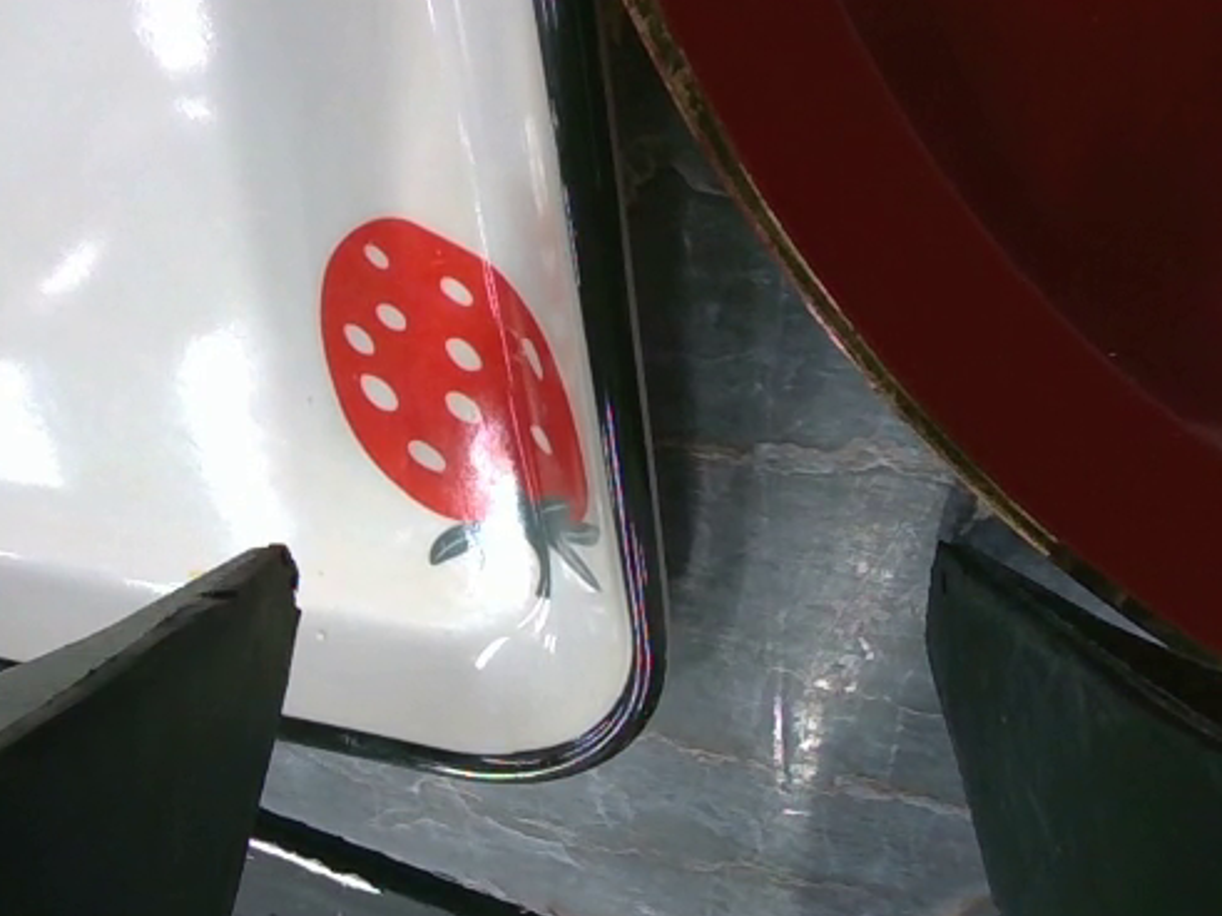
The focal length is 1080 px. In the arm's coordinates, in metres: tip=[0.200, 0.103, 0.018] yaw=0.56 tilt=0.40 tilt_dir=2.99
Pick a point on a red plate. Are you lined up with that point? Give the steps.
Red plate: pixel (1200, 123)
Going straight down, the gripper lands at: (611, 568)
Error right in the picture ≈ 0.058 m
Error up in the picture ≈ 0.065 m
Picture right, in the arm's axes = (cos(yaw), sin(yaw)) = (cos(0.56), sin(0.56)) = (0.847, 0.531)
Picture up, in the arm's axes = (-sin(yaw), cos(yaw)) = (-0.531, 0.847)
Move = error right × picture right + error up × picture up = 0.058 × (0.847, 0.531) + 0.065 × (-0.531, 0.847) = (0.015, 0.086) m
Goal = tip + move = (0.200, 0.103) + (0.015, 0.086) = (0.215, 0.189) m
Distance to move = √(0.015² + 0.086²) = 0.087 m
Lined up (within 0.02 m)? 0.087 ≥ 0.02, so no
